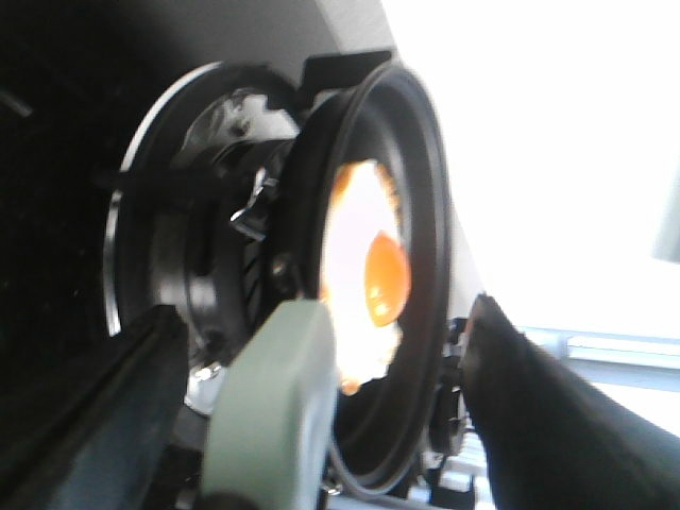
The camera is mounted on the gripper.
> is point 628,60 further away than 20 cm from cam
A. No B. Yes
B
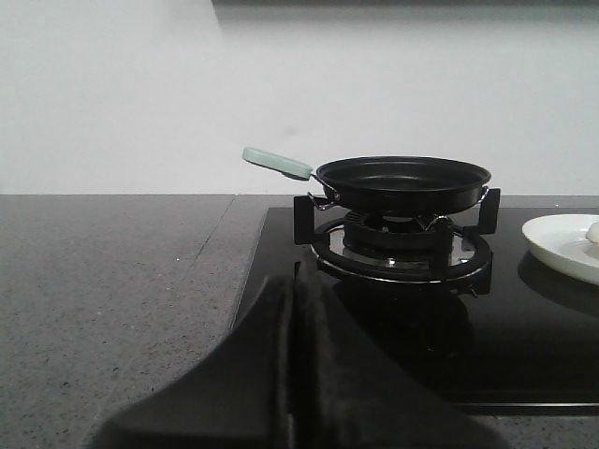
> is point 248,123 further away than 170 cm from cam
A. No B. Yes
A
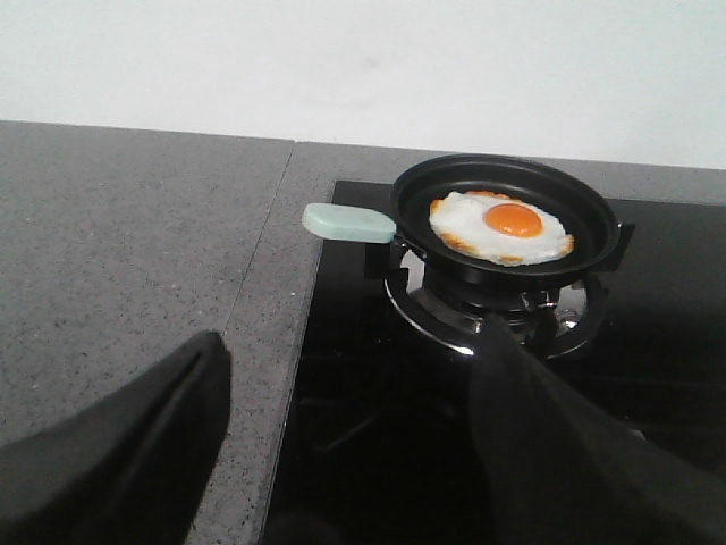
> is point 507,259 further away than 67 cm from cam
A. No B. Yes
A
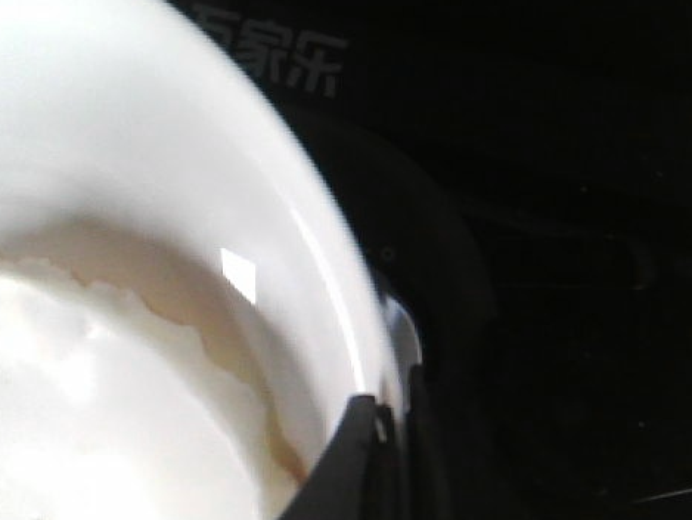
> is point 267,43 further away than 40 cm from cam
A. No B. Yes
A
